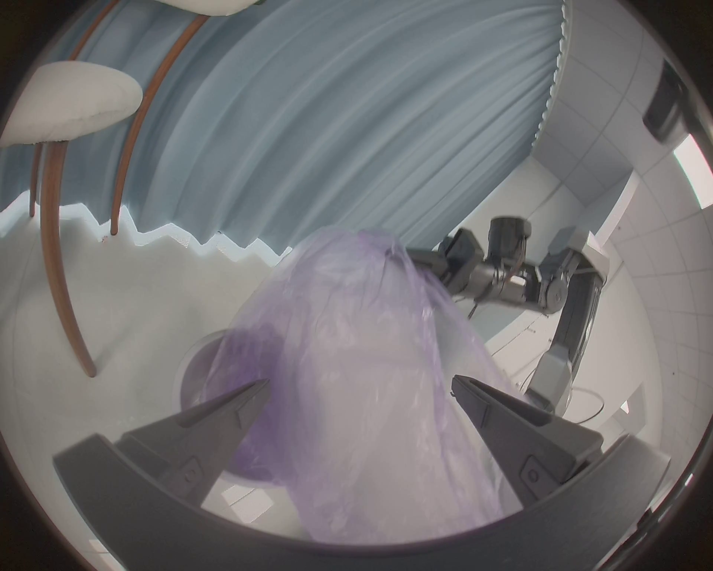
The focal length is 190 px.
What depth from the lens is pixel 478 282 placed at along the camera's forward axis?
0.212 metres

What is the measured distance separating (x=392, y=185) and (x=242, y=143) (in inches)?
30.77

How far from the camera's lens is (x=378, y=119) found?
0.609m

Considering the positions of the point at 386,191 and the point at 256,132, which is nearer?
the point at 256,132

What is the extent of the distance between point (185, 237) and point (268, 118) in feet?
1.637

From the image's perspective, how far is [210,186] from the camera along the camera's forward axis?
466 mm

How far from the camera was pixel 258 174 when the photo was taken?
57.7 cm

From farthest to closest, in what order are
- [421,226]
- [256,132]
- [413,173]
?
[421,226] > [413,173] > [256,132]

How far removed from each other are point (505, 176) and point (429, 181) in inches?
67.93

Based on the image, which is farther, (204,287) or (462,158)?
(462,158)

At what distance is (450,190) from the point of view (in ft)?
4.562

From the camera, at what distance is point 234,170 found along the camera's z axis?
456 millimetres

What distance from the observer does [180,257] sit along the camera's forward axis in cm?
49.2

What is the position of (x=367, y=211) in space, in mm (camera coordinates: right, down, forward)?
(65, -439, 1077)

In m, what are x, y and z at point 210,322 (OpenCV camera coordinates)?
(-0.413, 0.102, 0.460)

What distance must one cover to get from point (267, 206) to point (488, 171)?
201.7 cm

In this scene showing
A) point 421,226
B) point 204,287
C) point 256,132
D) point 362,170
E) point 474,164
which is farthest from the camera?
point 421,226

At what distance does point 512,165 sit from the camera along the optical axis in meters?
1.666

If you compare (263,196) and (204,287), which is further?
(263,196)

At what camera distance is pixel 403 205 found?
1215 millimetres

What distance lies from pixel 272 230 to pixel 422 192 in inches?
38.99

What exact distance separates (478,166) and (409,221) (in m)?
0.795

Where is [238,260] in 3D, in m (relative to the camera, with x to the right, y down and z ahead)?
(-0.487, -0.107, 0.715)
